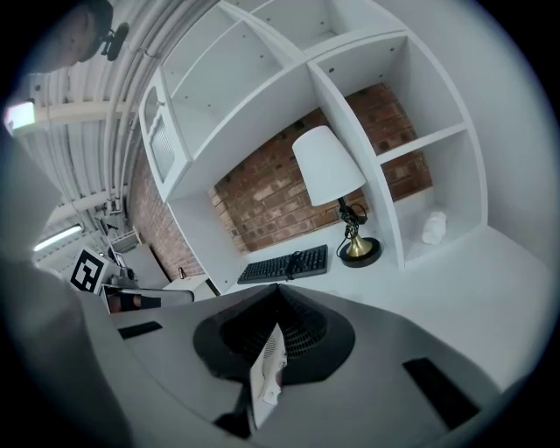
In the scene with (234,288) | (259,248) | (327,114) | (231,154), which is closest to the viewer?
(327,114)

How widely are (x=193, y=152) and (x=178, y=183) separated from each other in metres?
0.145

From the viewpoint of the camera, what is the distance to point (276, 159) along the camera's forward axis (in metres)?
0.574

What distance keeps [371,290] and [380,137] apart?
541 mm

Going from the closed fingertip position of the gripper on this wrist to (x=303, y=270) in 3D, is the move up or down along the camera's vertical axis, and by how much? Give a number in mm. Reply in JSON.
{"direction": "down", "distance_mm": 108}

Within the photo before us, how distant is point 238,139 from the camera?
15.29 inches

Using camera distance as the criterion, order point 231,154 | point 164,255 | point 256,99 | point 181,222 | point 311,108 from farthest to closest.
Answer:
point 164,255
point 181,222
point 231,154
point 311,108
point 256,99

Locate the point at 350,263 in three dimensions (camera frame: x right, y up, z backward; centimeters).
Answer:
(20.6, -12.0, -35.6)

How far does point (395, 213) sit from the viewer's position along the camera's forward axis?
0.717ft

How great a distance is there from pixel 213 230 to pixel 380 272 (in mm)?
732

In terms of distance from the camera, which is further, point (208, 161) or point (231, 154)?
point (231, 154)

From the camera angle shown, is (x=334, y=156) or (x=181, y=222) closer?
(x=334, y=156)

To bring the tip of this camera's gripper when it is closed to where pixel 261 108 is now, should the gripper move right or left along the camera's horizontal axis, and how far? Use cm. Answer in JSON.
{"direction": "left", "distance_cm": 4.4}

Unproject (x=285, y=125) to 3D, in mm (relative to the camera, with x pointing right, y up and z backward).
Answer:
(21, 368, -438)

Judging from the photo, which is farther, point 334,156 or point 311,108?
point 311,108

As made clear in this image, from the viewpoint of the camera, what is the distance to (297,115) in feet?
1.289

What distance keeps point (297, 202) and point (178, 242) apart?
136.1 cm

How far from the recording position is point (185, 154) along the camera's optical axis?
1.131 feet

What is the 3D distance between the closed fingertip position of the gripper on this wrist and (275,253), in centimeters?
54.0

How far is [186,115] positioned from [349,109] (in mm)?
571

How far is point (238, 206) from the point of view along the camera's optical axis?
747 mm

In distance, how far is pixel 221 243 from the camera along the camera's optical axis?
2.266 feet

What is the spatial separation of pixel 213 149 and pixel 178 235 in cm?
122.0

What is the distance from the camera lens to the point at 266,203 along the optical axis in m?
0.673

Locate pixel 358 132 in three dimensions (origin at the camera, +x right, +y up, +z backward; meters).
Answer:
(0.146, 0.169, -0.200)

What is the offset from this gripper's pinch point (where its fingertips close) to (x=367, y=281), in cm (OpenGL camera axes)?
(22.4, -9.3, -17.7)

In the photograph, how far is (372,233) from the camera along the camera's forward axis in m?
0.417
